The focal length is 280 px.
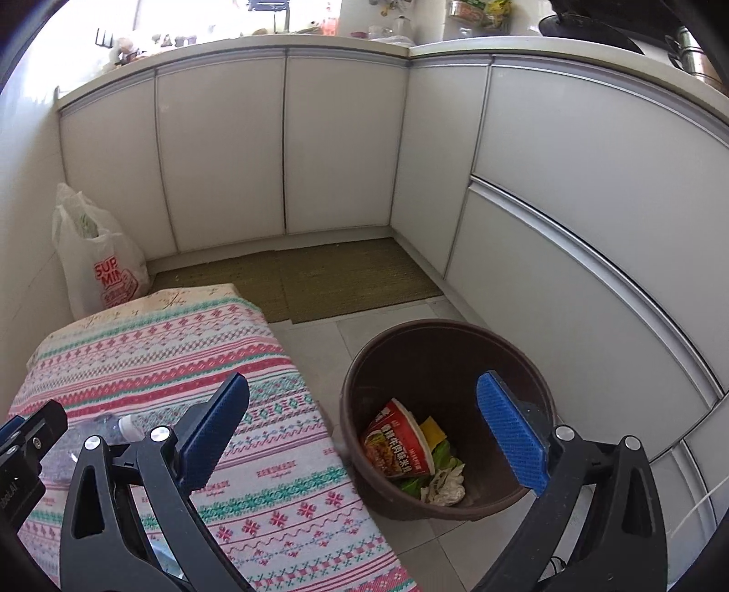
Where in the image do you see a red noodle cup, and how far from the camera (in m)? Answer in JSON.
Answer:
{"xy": [399, 440], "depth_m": 0.374}

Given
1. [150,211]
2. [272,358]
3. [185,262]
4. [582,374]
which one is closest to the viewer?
[272,358]

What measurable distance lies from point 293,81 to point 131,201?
624mm

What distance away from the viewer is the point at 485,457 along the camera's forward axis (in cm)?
36.9

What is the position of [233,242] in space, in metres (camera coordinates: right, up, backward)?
(-0.455, 0.191, -0.884)

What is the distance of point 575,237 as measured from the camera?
15.15 inches

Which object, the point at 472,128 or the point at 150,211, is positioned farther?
the point at 150,211

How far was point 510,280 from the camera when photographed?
56.0 cm

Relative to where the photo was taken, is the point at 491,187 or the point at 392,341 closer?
the point at 392,341

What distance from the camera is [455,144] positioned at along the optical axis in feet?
2.047

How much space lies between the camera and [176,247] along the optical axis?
31.46 inches

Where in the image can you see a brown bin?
[360,387]

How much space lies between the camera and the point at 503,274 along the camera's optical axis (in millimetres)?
579

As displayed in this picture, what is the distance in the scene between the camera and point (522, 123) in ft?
1.367

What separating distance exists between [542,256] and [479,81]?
17.10 inches

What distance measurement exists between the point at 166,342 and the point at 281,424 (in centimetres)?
21.8

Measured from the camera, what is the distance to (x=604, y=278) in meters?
0.341

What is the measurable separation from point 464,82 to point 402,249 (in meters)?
0.678

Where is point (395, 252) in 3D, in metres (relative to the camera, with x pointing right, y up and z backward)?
(0.119, 0.174, -1.072)
